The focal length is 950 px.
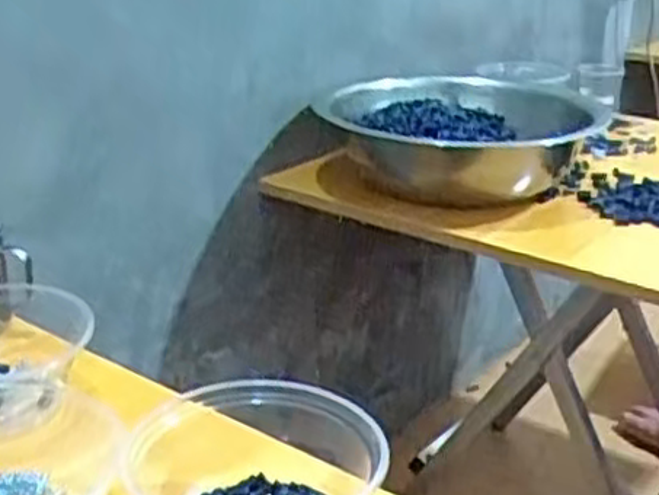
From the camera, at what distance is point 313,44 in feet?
3.470

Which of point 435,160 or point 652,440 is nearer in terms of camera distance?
point 435,160

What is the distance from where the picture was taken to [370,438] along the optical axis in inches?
20.37

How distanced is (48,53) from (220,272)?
1.153ft

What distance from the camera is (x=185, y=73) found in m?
0.928

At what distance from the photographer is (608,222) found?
982 mm

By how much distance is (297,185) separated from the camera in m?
1.042

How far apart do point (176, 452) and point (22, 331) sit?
221 millimetres

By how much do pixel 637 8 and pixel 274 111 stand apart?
0.917 metres

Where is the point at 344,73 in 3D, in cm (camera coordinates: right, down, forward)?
(1.7, -20.1, 109.9)

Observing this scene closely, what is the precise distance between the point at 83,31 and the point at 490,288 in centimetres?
91.7

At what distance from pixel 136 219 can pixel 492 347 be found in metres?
0.893

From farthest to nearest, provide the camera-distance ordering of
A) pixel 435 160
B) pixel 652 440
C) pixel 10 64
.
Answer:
pixel 652 440, pixel 435 160, pixel 10 64

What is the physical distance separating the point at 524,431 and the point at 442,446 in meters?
0.235

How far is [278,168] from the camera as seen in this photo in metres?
1.037

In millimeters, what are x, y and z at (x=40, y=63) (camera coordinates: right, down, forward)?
(-241, -154, 789)

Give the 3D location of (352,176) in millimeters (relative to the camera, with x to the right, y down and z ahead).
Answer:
(25, -75, 1013)

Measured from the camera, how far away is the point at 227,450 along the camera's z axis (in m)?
0.581

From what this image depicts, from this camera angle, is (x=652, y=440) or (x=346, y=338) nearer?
(x=346, y=338)

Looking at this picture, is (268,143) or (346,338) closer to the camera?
(268,143)

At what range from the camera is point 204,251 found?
1031mm

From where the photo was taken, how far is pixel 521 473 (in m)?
1.366

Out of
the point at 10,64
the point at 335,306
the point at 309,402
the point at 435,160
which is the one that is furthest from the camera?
the point at 335,306
